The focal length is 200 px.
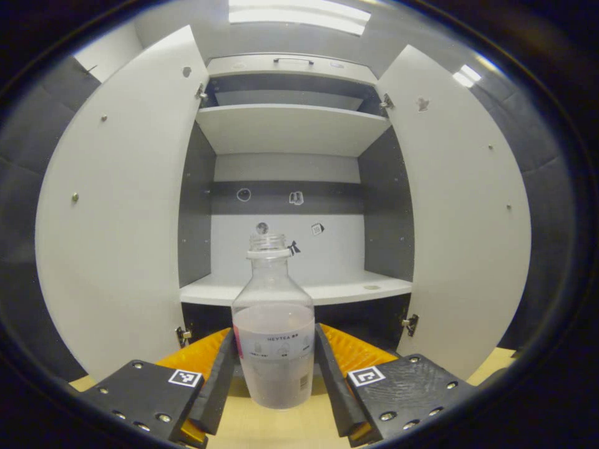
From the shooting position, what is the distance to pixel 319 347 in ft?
0.374

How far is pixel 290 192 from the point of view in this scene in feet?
2.098

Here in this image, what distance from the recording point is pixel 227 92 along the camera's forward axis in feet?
1.512

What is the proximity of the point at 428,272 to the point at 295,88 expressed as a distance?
0.641m

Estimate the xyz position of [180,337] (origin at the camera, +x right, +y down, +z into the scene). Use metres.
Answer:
(-0.205, 0.236, 0.258)

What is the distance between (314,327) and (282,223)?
50.7 centimetres

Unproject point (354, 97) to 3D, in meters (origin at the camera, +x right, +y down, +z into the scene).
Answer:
(0.202, -0.470, 0.517)

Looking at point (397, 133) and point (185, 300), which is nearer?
point (185, 300)

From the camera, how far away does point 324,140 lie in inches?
22.37

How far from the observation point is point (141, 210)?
0.198 meters

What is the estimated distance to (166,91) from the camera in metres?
0.199

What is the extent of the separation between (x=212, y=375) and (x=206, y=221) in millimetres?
530

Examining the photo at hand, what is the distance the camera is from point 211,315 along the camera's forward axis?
46.3cm

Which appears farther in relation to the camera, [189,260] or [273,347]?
[189,260]

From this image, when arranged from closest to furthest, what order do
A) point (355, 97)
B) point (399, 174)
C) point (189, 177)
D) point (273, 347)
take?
point (273, 347) < point (189, 177) < point (399, 174) < point (355, 97)

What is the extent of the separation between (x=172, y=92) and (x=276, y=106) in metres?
0.244

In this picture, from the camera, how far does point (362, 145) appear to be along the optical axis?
0.593m
